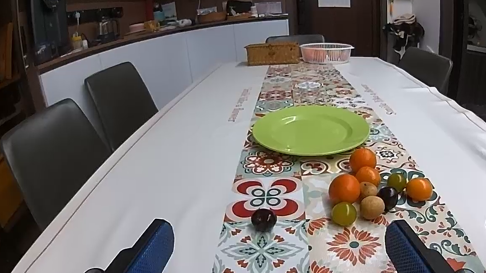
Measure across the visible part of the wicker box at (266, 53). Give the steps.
Real size: about 25.2 cm
Edges: (247, 54), (299, 52)
Size in pixels = sqrt((299 - 247)^2 + (54 - 52)^2) = 52 px
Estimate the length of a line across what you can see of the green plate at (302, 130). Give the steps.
Real size: about 21.8 cm
Edges: (252, 130), (369, 130)
Size in pixels = 369 - 252 = 117 px
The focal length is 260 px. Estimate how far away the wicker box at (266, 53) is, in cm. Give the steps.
Depth = focal length * real size / size in pixels = 260 * 25.2 / 52 = 126.0 cm
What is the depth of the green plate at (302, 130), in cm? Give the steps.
Depth = focal length * real size / size in pixels = 260 * 21.8 / 117 = 48.4 cm
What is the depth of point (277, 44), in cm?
116.7
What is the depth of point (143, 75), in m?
1.351
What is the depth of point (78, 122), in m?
0.706
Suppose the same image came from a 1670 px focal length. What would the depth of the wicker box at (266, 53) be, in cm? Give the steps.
Depth = focal length * real size / size in pixels = 1670 * 25.2 / 52 = 809.3 cm
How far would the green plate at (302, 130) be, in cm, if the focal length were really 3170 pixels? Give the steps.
Depth = focal length * real size / size in pixels = 3170 * 21.8 / 117 = 590.6 cm
